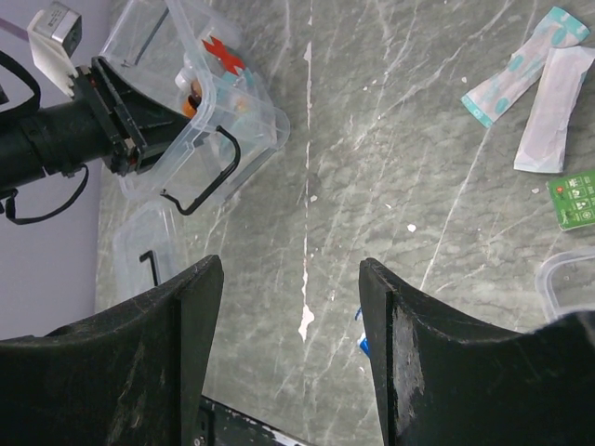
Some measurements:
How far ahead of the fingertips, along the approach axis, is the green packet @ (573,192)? 3.3 in
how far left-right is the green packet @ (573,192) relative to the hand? 7.0 in right
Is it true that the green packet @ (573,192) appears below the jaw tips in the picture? no
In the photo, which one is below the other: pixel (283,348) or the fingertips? pixel (283,348)
